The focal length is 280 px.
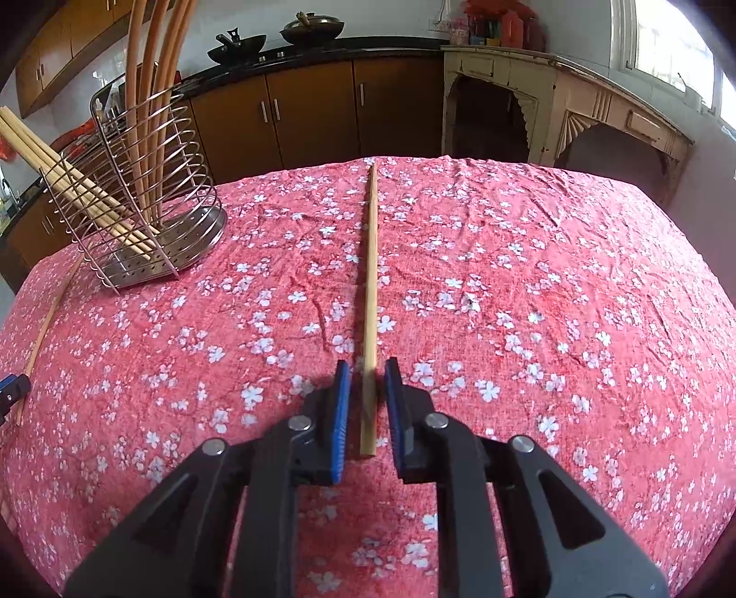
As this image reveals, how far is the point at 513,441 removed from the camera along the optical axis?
6.5cm

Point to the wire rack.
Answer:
[137,202]

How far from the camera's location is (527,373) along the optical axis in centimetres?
12.3

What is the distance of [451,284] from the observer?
16.5cm

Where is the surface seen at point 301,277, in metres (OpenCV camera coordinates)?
(-0.041, -0.014, 0.175)

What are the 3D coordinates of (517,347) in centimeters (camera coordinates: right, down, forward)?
(7.9, 2.5, 13.3)

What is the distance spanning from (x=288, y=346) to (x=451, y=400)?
8.5 centimetres

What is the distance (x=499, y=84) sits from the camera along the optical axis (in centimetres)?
54.9

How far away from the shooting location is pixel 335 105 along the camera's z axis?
3.349 ft

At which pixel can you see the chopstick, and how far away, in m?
(369, 322), 0.146 m

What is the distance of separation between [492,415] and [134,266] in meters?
0.281

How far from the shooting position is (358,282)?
168 mm

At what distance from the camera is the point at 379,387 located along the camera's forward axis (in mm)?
125

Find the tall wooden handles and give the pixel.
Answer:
(164, 70)

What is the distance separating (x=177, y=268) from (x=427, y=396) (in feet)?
0.629

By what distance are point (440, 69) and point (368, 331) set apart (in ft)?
4.355

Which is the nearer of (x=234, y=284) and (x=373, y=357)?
(x=373, y=357)

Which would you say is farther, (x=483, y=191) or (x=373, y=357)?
(x=483, y=191)

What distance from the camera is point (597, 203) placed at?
24.3 centimetres
